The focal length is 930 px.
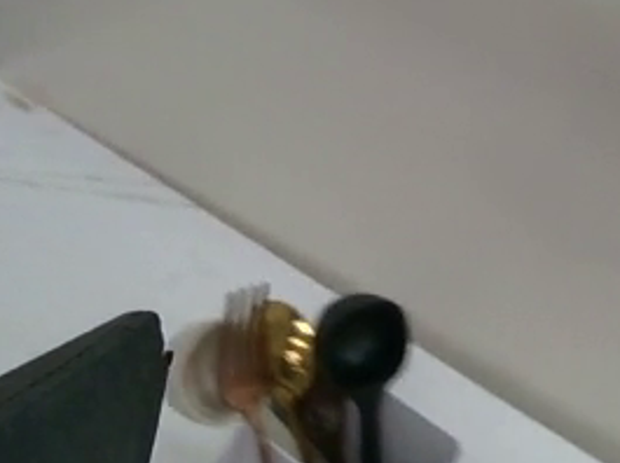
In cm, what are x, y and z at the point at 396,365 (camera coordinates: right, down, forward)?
(4.1, 6.2, 42.9)

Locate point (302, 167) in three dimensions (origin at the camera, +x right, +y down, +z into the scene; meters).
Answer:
(-0.003, -0.043, 0.630)

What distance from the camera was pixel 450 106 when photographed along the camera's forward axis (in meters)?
0.52

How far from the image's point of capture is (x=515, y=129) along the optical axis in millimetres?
496

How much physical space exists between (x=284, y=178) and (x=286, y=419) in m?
0.23

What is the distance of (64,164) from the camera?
0.75 meters

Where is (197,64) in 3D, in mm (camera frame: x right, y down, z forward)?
(-74, -113, 643)

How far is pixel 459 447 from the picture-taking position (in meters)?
0.42

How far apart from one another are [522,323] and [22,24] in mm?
456

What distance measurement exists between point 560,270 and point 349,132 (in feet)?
0.52

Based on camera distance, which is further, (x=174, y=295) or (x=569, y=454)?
(x=174, y=295)

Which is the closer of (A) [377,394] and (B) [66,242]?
(A) [377,394]

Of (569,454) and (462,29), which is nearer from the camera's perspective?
(462,29)

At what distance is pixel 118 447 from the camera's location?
0.14m

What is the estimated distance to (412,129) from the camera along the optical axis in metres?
0.55

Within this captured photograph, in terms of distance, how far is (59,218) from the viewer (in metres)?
0.71

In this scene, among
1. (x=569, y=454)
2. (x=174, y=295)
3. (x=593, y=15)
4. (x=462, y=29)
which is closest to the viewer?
(x=593, y=15)

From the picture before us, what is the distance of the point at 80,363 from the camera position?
125mm

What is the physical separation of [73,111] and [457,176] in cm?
36.5

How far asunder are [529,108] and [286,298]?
0.25m

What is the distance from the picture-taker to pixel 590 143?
0.47 m

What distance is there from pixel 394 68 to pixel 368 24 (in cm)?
2.9

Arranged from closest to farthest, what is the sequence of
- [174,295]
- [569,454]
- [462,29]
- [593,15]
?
[593,15], [462,29], [569,454], [174,295]
